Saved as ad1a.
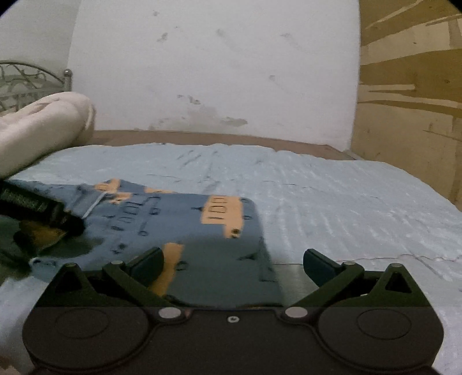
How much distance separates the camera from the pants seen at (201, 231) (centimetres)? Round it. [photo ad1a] 20
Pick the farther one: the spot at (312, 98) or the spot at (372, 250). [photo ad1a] spot at (312, 98)
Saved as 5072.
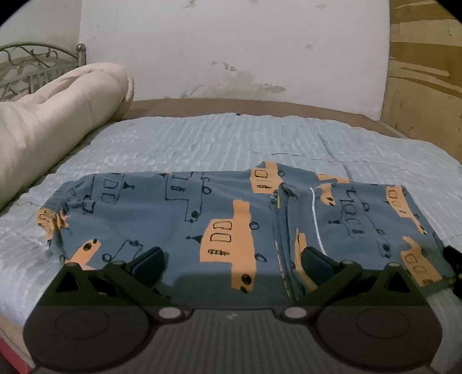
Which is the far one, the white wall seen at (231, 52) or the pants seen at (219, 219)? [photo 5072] white wall
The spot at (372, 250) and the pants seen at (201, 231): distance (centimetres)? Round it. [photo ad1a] 18
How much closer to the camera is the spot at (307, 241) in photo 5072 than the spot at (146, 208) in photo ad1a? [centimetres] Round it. 5
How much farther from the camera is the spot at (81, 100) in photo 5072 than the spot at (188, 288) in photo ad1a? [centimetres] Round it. 27
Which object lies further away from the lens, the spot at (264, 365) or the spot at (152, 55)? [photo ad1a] spot at (152, 55)
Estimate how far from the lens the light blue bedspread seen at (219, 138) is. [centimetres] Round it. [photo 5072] 42
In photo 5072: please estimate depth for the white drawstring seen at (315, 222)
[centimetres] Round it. 19
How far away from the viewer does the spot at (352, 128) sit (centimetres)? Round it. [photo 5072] 51
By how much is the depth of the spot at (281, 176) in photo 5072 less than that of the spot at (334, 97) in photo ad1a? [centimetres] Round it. 96
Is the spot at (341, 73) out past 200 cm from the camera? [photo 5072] nope
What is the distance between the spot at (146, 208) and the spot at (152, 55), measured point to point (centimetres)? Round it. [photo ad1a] 150
